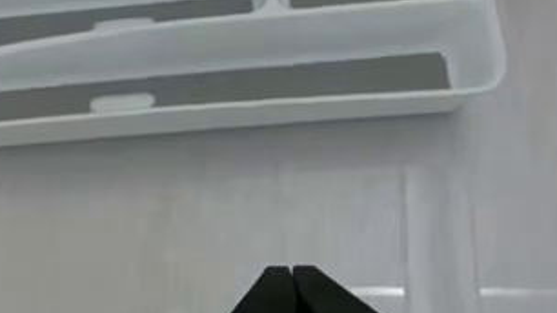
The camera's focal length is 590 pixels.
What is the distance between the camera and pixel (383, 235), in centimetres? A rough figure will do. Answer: 34 centimetres
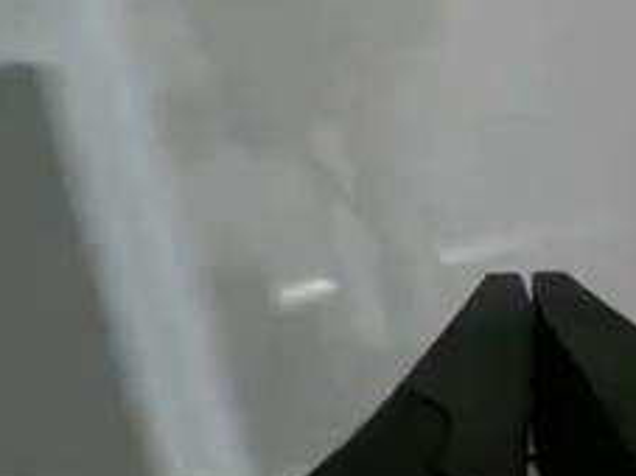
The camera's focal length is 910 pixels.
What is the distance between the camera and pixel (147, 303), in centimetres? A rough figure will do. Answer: 21 centimetres
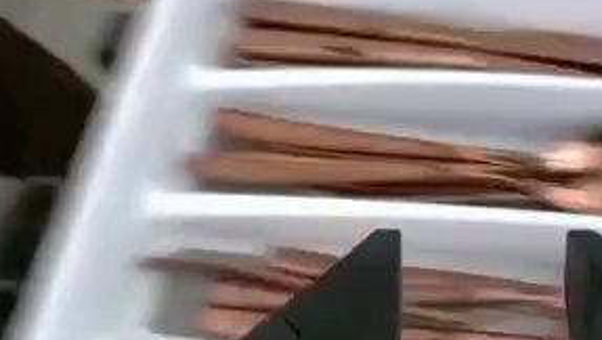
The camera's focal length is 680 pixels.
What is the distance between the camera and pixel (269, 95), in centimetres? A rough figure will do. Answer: 29 centimetres
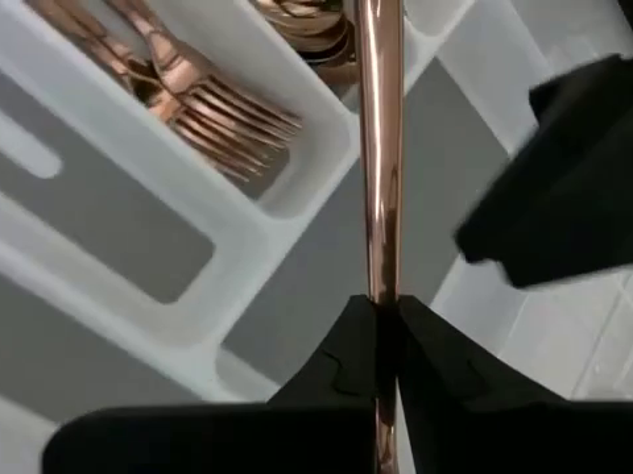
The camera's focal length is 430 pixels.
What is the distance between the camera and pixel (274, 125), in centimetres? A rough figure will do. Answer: 19 centimetres
